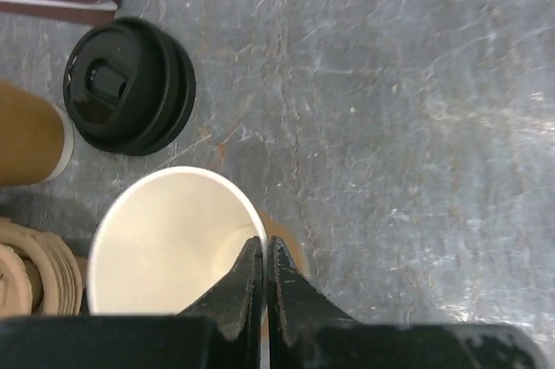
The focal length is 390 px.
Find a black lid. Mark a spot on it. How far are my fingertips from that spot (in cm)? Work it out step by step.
Where the fingertips would meet: at (266, 246), depth ~ 14.9 cm
Black lid: at (129, 77), depth ~ 23.7 cm
Forward = object depth - fingertip depth = 23.7 - 14.9 = 8.8 cm
Right of the fingertips ~ -8.5 cm
Down from the fingertips ~ -9.2 cm
Distance = sqrt(forward**2 + right**2 + down**2) = sqrt(8.8**2 + (-8.5)**2 + (-9.2)**2) = 15.3 cm
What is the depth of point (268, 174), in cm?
24.7
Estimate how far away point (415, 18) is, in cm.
22.3
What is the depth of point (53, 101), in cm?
29.5
